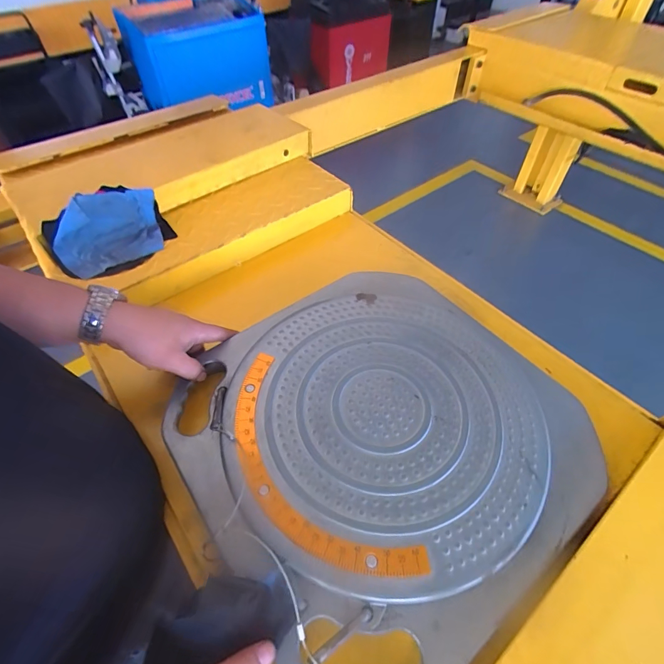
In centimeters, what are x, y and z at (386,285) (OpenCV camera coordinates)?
(7.6, -6.4, 52.1)

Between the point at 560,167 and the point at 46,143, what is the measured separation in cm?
231.4

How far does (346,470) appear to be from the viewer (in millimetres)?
356

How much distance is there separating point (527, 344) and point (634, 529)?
0.237m

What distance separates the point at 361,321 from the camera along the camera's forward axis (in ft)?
1.545

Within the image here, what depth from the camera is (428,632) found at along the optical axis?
0.971 feet

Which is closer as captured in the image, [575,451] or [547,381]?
[575,451]

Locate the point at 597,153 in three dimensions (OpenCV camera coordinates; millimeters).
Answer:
(1338, -899, 1882)

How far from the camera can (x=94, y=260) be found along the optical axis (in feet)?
1.790

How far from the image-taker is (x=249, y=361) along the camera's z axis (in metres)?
0.439

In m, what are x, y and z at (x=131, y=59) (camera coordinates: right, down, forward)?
(-1.019, -1.386, 1.900)

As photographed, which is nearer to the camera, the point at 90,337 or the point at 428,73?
the point at 90,337

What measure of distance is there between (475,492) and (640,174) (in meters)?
2.115

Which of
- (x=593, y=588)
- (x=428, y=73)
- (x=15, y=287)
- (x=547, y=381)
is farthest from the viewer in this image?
(x=428, y=73)

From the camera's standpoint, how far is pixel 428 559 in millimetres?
309

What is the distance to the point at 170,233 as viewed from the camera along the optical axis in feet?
1.937

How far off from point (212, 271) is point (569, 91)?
1.147m

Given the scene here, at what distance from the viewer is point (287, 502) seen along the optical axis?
1.109ft

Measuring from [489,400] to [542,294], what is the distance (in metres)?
1.893

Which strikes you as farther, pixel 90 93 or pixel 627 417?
pixel 90 93

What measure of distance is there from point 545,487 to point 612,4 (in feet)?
6.307

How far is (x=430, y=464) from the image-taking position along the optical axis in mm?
361

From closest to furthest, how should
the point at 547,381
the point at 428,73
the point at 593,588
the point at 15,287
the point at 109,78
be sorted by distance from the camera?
the point at 593,588, the point at 15,287, the point at 547,381, the point at 428,73, the point at 109,78
